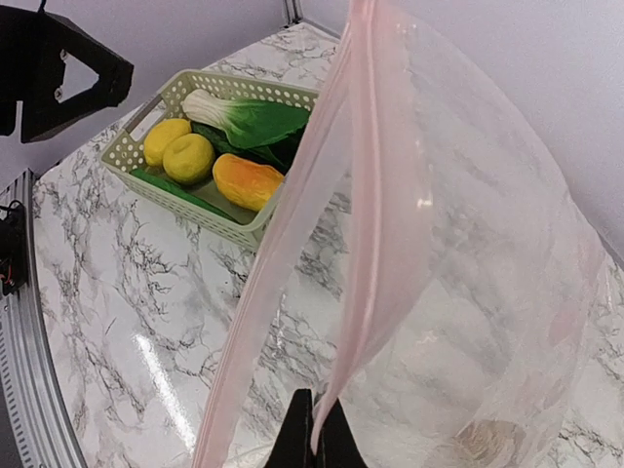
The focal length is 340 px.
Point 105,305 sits 389 mm from the camera.
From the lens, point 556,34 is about 266 mm away.
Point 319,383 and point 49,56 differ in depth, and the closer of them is point 49,56.
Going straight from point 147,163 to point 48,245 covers 234 mm.
